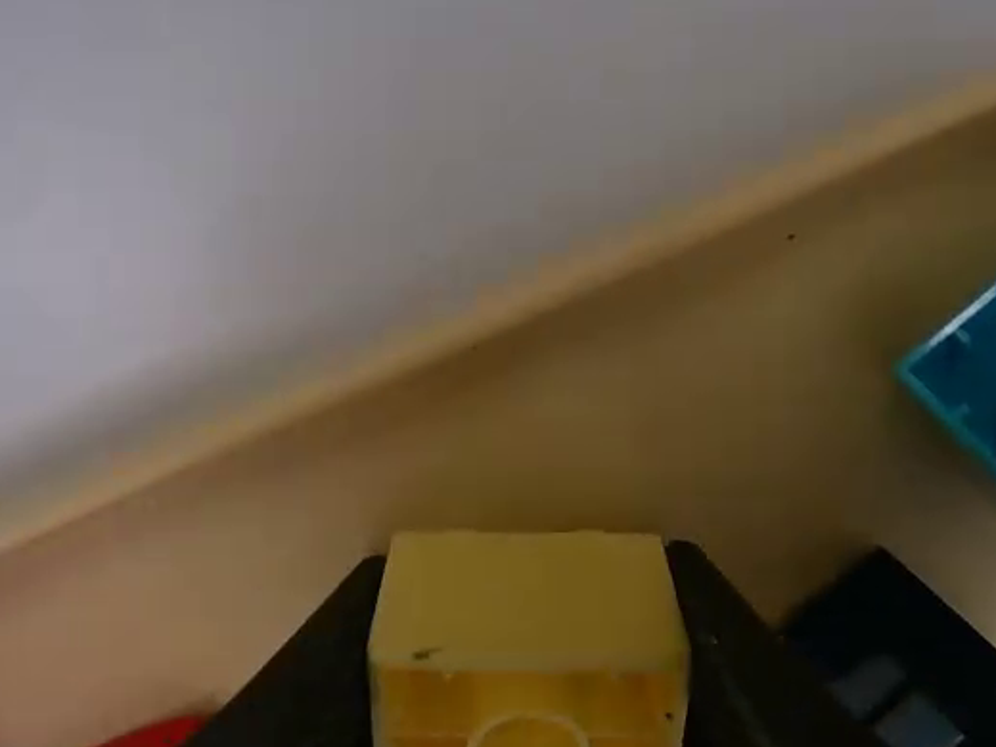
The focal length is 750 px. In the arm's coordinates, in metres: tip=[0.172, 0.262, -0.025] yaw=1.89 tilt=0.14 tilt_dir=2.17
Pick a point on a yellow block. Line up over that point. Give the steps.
Yellow block: pixel (527, 623)
Where the gripper would land: (527, 592)
Offset right in the picture ≈ -0.002 m
Offset up in the picture ≈ 0.010 m (measured parallel to the ground, though from here the point appears below the landing spot)
Picture right, in the arm's axes = (cos(yaw), sin(yaw)) = (cos(1.89), sin(1.89)) = (-0.314, 0.949)
Picture up, in the arm's axes = (-sin(yaw), cos(yaw)) = (-0.949, -0.314)
Move = offset right × picture right + offset up × picture up = -0.002 × (-0.314, 0.949) + 0.010 × (-0.949, -0.314) = (-0.009, -0.005) m
New position = tip + move = (0.172, 0.262) + (-0.009, -0.005) = (0.163, 0.257) m
Distance to move = √((-0.009)² + (-0.005)²) = 0.010 m
Lined up before the move (within 0.02 m)? 0.010 < 0.02, so yes
